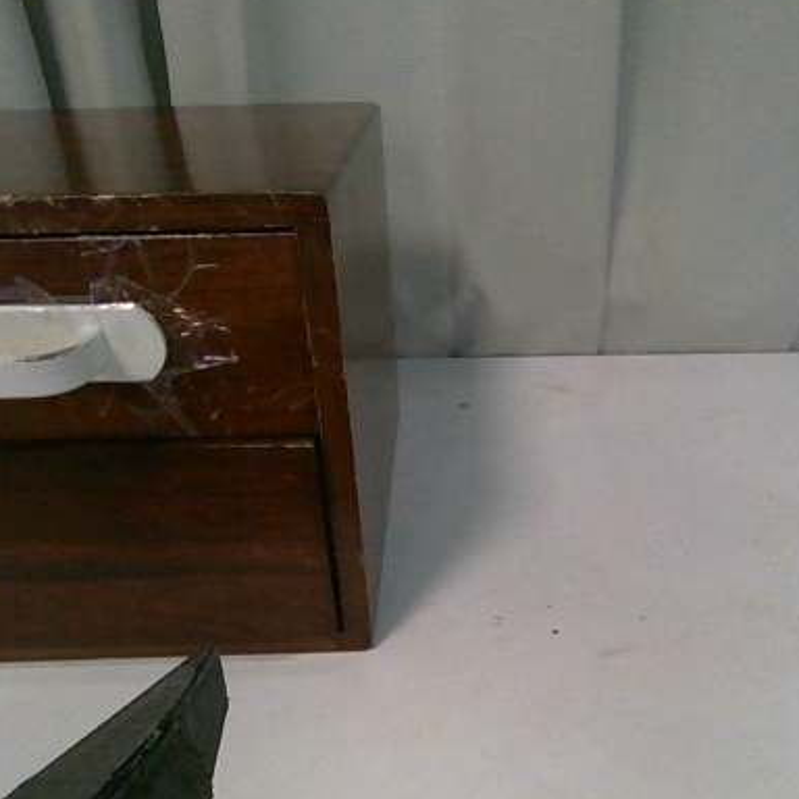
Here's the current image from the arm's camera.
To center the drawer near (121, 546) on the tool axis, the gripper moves 6 in to the left and 5 in down.
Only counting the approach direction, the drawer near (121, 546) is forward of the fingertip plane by 8 in.
